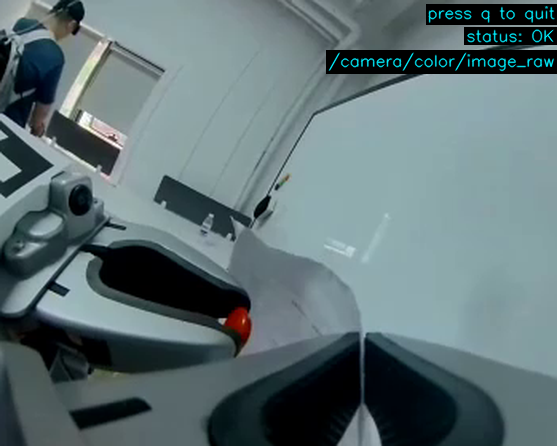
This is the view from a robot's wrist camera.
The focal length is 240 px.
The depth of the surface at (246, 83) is 1.67 m.
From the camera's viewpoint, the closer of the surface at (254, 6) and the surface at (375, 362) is the surface at (375, 362).
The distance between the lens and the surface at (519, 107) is 0.15 m.
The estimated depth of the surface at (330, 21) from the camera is 1.42 m.
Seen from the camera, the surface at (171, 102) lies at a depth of 1.66 m.
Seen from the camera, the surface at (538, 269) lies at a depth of 0.11 m.
